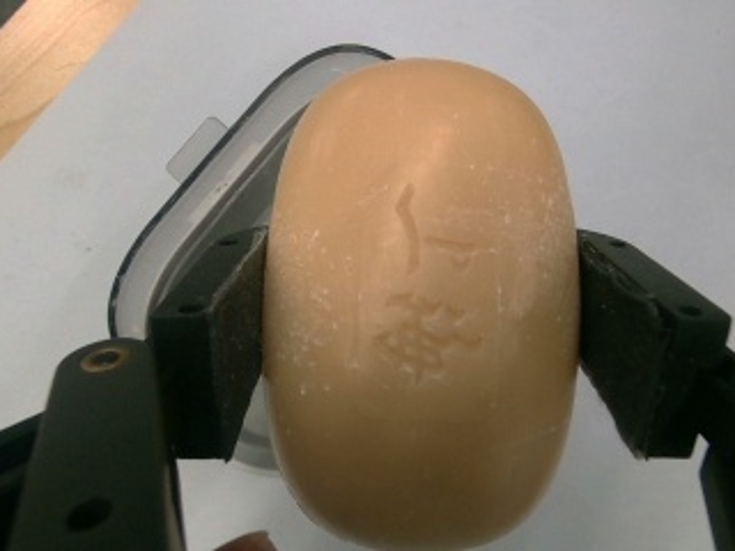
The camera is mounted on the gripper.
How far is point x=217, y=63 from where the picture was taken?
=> 0.21 metres
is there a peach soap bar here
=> Yes
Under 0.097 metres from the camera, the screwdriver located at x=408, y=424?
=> Screwdriver not visible
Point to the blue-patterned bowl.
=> Not found
